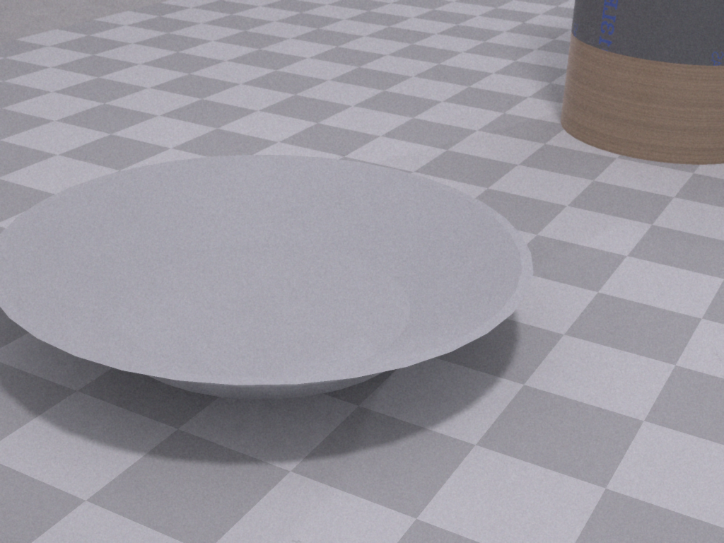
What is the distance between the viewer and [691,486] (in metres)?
0.229

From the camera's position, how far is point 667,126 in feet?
1.357

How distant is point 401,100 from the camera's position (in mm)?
485

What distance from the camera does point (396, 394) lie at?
0.258m

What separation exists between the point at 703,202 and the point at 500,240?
0.123m

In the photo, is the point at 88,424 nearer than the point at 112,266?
Yes

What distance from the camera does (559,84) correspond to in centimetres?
52.0

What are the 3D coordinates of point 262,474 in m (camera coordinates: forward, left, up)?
(0.227, 0.021, -0.044)

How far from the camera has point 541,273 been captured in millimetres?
323

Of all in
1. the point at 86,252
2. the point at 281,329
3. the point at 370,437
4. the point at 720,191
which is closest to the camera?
the point at 370,437

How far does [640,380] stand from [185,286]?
12.7cm

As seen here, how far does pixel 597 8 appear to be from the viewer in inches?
16.41

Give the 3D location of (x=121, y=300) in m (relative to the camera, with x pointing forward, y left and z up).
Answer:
(0.288, 0.066, -0.008)

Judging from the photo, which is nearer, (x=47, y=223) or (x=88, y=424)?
(x=88, y=424)

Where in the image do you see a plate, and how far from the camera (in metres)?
(261,272), 0.307 metres

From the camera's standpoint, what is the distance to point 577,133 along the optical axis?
441 millimetres

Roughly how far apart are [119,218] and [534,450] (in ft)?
0.480

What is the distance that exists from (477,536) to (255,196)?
0.516ft
